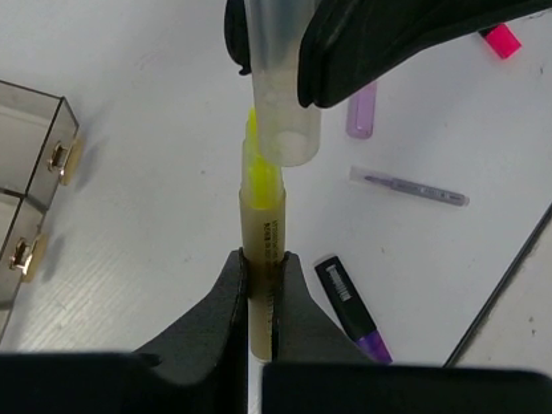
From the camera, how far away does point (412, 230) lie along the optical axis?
490 millimetres

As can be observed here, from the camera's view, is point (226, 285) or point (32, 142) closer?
point (226, 285)

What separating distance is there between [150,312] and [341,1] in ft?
1.293

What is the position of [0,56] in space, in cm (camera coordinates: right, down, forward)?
(-23.6, -12.9, 44.6)

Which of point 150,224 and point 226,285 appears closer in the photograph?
point 226,285

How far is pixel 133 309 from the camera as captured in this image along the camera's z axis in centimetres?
43.2

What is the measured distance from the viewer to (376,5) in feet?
0.262

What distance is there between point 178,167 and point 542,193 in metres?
0.364

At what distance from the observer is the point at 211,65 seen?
479 millimetres

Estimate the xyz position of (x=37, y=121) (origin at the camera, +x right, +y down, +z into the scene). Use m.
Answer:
(-0.202, -0.073, 0.442)

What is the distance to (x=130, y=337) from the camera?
42.8 centimetres

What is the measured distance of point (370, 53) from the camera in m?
0.088

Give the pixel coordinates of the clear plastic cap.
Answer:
(285, 12)

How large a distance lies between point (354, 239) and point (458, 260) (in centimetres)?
10.6

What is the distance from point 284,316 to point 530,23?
0.579 meters

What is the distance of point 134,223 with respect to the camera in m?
0.444

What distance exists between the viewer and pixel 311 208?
0.474 m

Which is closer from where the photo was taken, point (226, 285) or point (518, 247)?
point (226, 285)

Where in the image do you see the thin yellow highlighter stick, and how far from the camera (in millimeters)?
(262,205), 121 millimeters
